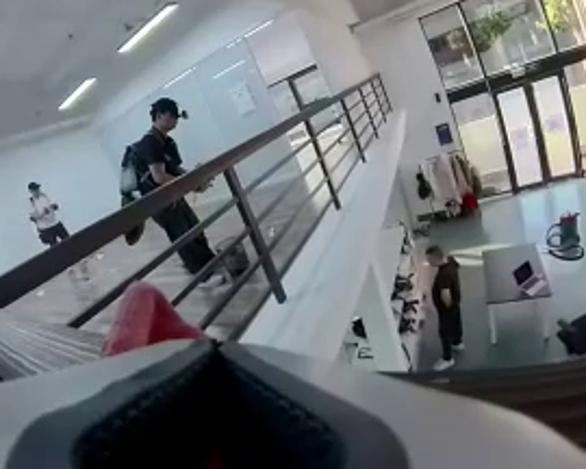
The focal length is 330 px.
Find the distance between point <430, 313> and point <16, 74>. (in metres) A rough figure will do. Digits only.
=> 7.5
Find the distance between point <422, 300> and point <317, 226>. (in metres) A rough figure will do. Digits only.
=> 3.1
Find the distance between point <402, 107> and point <446, 48>. (in metres) A rough figure will do. Digits only.
=> 1.5
Camera distance of point <430, 313> in metres? A rough figure will do. Digits only.
=> 4.8
Would point <413, 68> be farther from the viewpoint than point <16, 74>? Answer yes or no.
=> yes
Please tell me whether point <317, 226> or point <446, 48> is farther from the camera.
=> point <446, 48>
How far does point <402, 107> lie from the point of view of this shot in metres? A rough figure will do. Digits only.
=> 6.5
What is the depth value of point <422, 300> in metres? A rough figure will do. Digits only.
=> 4.8
